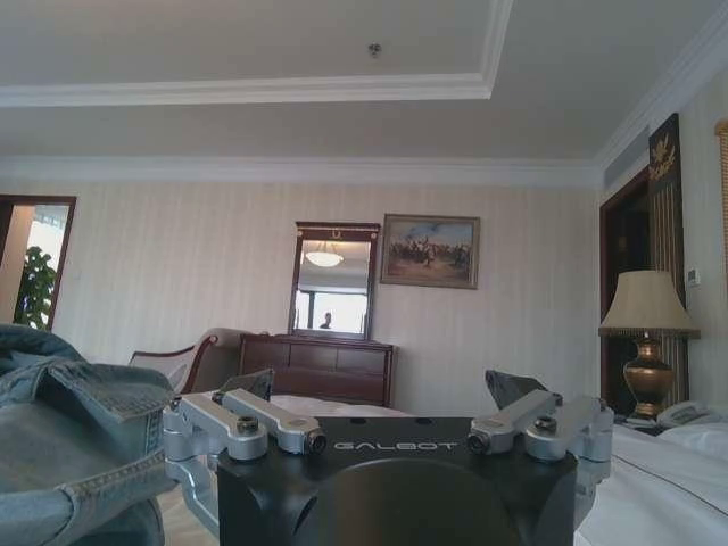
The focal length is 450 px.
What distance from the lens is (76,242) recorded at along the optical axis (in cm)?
427.6

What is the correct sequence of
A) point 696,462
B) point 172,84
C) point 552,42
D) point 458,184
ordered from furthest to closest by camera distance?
1. point 458,184
2. point 172,84
3. point 552,42
4. point 696,462

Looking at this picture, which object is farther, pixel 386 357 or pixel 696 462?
pixel 386 357

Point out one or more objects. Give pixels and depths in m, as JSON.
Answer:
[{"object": "denim", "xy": [68, 445], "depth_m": 0.334}]

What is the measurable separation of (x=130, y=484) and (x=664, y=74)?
10.413 ft

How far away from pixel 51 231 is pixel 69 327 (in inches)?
44.57

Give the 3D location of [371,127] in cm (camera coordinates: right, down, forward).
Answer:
(9.8, -112.3, 336.9)

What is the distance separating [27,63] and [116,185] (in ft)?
4.618

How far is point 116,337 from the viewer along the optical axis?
159.07 inches

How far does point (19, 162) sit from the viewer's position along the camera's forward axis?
4519 mm

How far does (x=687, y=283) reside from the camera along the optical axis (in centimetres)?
227.3

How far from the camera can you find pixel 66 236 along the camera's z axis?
4.279m

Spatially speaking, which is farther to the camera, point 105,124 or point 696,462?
point 105,124

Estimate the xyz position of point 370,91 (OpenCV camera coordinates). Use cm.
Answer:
(8.0, -124.1, 298.4)

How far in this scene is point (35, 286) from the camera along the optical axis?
4.744 meters

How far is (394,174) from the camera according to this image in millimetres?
3906

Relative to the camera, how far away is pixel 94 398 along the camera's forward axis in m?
0.353

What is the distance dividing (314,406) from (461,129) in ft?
8.224
